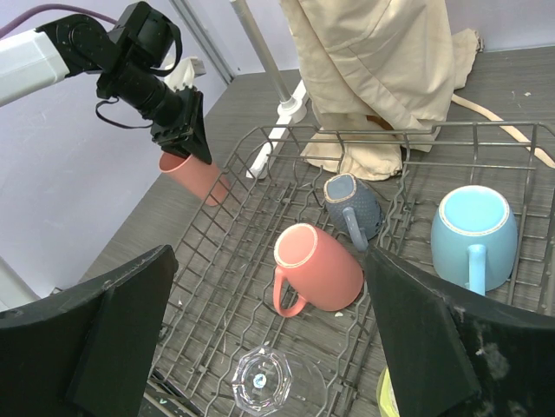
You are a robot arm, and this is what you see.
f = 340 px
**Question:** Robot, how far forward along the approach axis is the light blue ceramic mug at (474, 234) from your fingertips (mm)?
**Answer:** 96 millimetres in the pointing direction.

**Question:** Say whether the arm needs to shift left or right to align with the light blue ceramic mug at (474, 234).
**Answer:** Right!

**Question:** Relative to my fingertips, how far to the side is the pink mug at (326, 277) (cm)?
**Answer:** Something like 6.2 centimetres to the right.

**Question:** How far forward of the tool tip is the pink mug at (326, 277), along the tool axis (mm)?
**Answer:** That'd be 106 millimetres.

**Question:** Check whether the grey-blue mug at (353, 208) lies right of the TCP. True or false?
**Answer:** True.

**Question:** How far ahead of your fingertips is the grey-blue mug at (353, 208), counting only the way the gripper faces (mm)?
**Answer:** Something like 192 millimetres.

